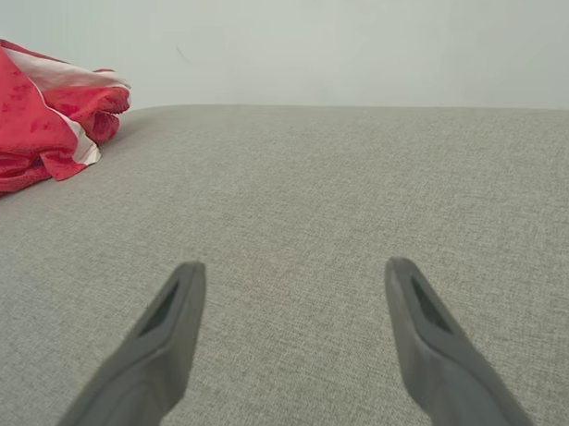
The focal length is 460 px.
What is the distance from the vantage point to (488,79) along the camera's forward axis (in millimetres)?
506

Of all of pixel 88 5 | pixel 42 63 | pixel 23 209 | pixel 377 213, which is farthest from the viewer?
pixel 88 5

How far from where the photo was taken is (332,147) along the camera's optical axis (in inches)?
13.02

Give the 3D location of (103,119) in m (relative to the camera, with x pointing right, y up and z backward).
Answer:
(-0.176, 0.090, -0.464)

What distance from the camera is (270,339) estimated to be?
0.189m

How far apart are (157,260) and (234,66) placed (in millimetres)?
506

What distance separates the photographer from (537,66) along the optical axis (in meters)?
0.474

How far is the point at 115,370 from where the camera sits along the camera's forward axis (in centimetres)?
7.8

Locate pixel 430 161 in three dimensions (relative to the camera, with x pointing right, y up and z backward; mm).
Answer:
(91, 32, -281)

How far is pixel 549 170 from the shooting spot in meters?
0.242

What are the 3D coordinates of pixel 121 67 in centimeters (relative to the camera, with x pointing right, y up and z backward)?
(-28.6, 25.5, -84.5)

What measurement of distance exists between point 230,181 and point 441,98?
342 mm

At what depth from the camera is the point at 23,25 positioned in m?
0.943

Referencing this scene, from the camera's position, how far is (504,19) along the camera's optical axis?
1.553ft

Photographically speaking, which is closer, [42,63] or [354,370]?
[354,370]

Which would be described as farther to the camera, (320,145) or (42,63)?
(42,63)

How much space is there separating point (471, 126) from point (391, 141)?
58 millimetres

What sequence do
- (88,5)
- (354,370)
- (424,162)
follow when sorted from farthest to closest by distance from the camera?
(88,5) → (424,162) → (354,370)

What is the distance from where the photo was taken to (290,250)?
0.234 metres

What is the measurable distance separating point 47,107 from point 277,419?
14.23 inches

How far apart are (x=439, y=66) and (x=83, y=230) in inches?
16.73

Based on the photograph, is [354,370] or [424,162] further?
[424,162]

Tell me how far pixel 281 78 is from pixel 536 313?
56.0 centimetres
